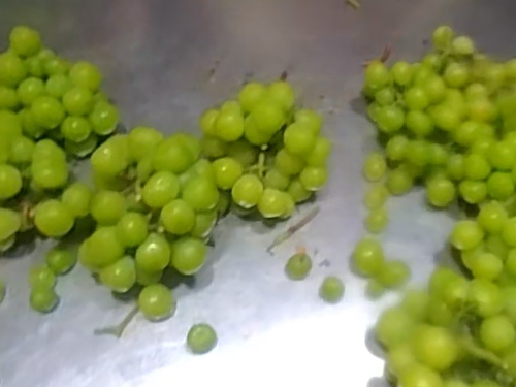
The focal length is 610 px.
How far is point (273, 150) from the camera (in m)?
0.504
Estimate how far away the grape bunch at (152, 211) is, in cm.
50.3
